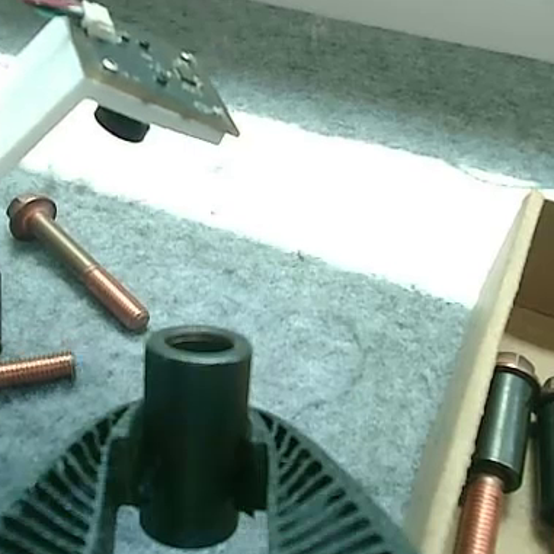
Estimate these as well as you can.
The width of the black sleeve is 2.0 centimeters.
Physically, the black sleeve is about 4.1 centimeters in length.
